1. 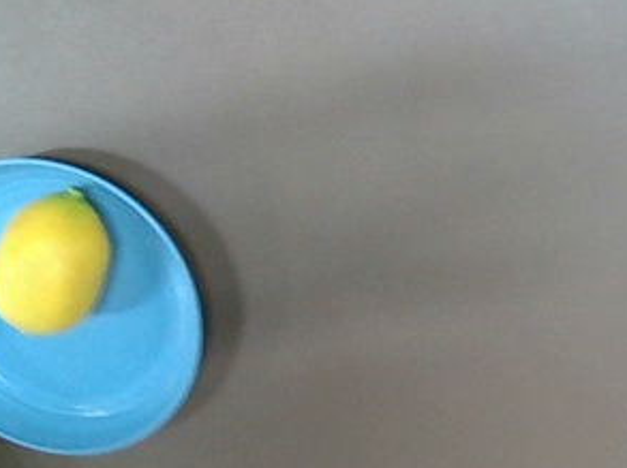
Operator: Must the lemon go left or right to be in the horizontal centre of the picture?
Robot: Right.
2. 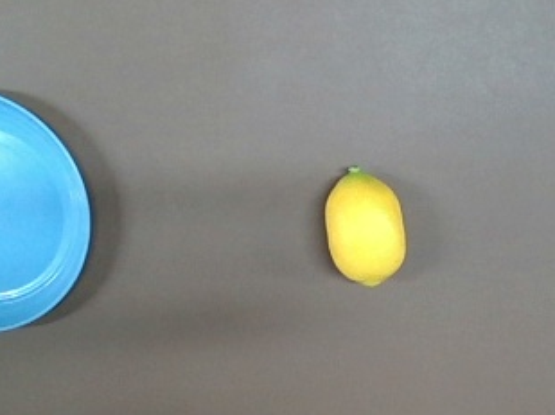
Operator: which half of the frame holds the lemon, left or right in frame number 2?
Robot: Right.
